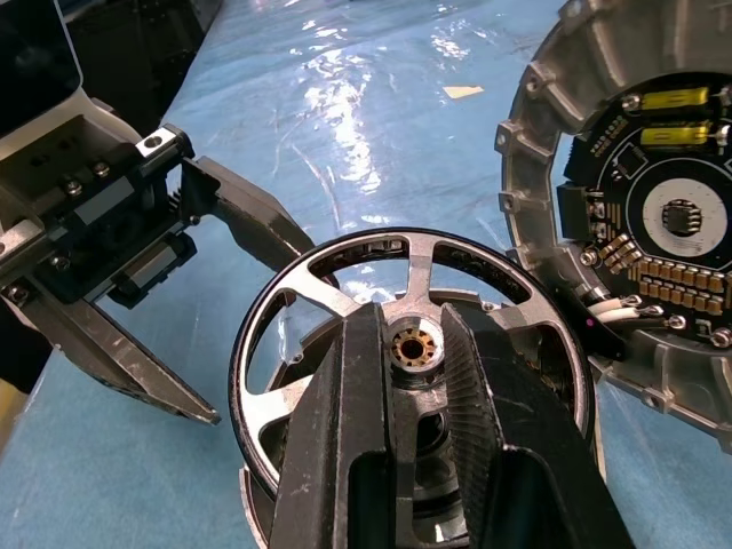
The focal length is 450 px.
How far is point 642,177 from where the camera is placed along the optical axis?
93 millimetres

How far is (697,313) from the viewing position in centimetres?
9.4

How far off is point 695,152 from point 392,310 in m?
0.067

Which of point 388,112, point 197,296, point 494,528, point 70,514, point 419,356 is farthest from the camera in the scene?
point 388,112

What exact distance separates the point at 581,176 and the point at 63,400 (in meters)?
0.235

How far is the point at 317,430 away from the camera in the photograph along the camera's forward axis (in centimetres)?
6.6

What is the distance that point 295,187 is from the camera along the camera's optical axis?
1.006 ft

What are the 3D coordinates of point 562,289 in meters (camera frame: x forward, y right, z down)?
(0.115, 0.051, 0.002)

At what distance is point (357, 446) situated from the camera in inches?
2.39

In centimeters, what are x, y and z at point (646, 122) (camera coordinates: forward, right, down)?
(8.8, 5.6, -3.1)

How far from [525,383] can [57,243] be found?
0.463ft

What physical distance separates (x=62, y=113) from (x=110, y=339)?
0.074 meters

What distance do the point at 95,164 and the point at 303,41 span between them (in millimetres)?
478

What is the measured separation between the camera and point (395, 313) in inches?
4.22

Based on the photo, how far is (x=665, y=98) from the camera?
0.268ft

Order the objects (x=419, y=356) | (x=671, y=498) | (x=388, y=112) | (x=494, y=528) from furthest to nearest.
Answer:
(x=388, y=112) > (x=671, y=498) > (x=419, y=356) > (x=494, y=528)

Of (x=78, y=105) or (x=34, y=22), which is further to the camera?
(x=78, y=105)

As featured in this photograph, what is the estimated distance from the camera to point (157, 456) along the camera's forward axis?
7.02 inches

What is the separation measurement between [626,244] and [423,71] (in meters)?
0.343

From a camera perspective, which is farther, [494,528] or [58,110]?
[58,110]

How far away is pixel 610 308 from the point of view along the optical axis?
10.7 cm

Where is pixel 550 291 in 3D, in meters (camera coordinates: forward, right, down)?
(0.118, 0.050, 0.003)

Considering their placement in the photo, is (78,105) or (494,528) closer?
(494,528)
